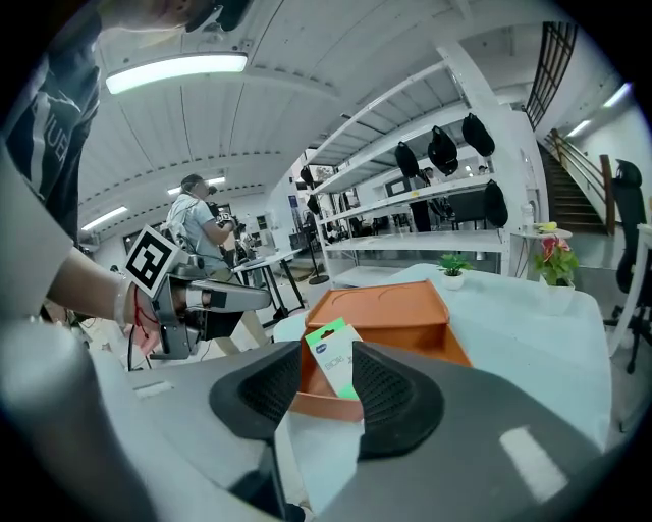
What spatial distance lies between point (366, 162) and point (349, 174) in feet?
1.05

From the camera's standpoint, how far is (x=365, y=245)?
59.86 inches

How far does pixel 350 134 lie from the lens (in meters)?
1.34

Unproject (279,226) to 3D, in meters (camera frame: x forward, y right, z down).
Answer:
(4.870, -1.459, -1.225)

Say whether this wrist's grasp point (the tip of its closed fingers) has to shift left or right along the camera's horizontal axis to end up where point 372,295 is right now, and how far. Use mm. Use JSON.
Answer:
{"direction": "right", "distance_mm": 111}

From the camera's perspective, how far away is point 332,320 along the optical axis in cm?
26.7

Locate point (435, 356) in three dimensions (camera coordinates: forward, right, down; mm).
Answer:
(190, 175, 145)

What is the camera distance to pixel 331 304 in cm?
32.8

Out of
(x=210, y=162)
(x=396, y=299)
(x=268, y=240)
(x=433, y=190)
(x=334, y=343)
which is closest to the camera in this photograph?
(x=334, y=343)

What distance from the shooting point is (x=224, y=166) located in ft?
8.21

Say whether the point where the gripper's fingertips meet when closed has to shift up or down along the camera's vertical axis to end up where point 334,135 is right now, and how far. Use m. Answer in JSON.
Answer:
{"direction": "up", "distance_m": 1.408}

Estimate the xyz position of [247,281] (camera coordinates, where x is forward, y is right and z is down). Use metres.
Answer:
(1.513, -0.807, 0.185)

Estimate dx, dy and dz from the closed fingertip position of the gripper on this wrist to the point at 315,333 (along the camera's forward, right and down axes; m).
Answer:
(0.123, -0.007, 0.056)

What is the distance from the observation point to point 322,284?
267.8 cm

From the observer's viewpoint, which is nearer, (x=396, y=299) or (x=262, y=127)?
(x=396, y=299)

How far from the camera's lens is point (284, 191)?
5003 mm

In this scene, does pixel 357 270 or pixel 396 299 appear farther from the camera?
pixel 357 270

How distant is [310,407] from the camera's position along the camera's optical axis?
0.484 feet

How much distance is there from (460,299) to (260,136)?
3.37m

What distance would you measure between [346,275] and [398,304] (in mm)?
1994

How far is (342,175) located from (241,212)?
13.206ft

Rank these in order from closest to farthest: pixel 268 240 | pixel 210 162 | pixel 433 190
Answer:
pixel 433 190, pixel 210 162, pixel 268 240

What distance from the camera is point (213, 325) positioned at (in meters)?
0.20

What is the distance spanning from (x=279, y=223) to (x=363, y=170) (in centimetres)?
388.9

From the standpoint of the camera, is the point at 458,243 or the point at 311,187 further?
the point at 311,187

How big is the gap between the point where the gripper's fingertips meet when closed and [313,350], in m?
0.12

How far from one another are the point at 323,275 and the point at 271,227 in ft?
8.71
